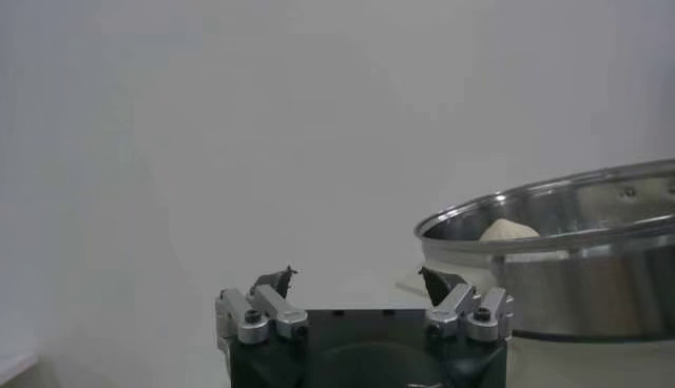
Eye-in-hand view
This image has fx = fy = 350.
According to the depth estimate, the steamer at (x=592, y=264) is 21.5 cm from the camera.
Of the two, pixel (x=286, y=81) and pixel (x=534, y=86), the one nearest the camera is pixel (x=286, y=81).
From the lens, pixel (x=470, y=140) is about 68.7 cm away.
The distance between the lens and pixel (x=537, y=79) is 71.6 cm.
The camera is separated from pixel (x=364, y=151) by 64.8 cm.
